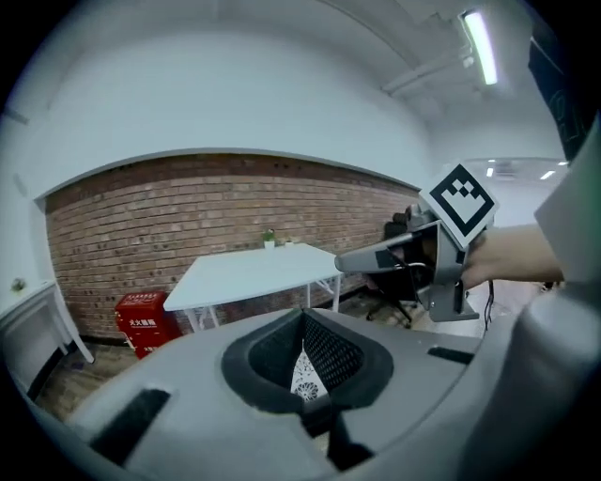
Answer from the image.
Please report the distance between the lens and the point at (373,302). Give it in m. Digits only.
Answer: 1.391
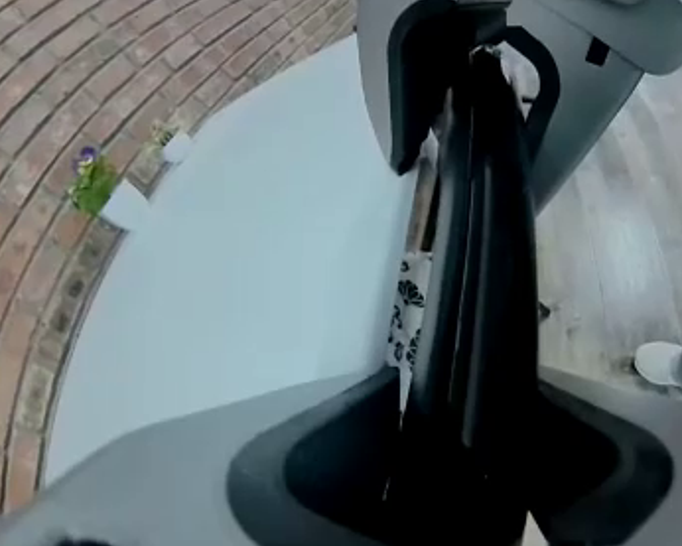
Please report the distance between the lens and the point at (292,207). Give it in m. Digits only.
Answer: 0.198
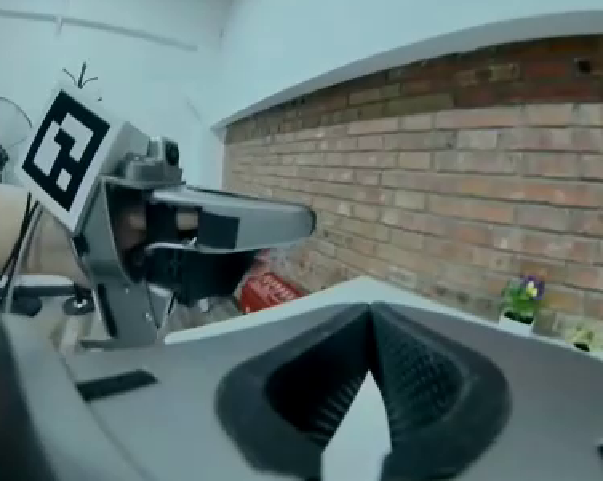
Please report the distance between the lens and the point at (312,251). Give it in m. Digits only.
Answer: 1.080
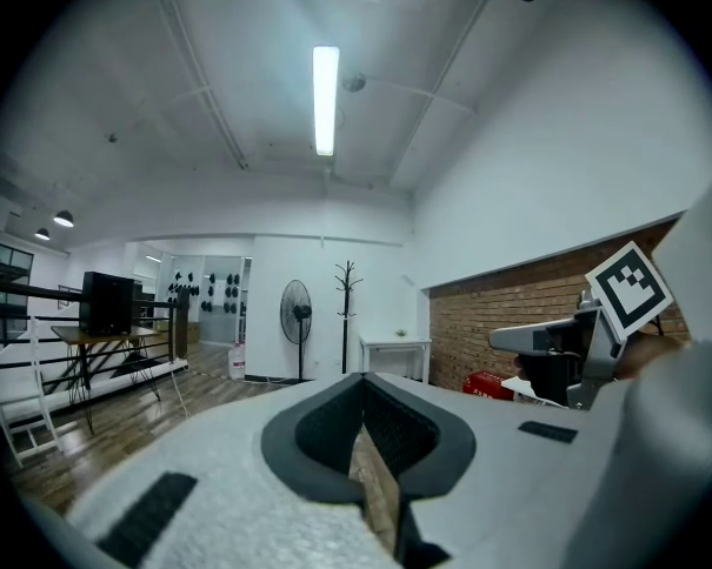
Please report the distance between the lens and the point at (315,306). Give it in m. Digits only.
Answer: 2.372
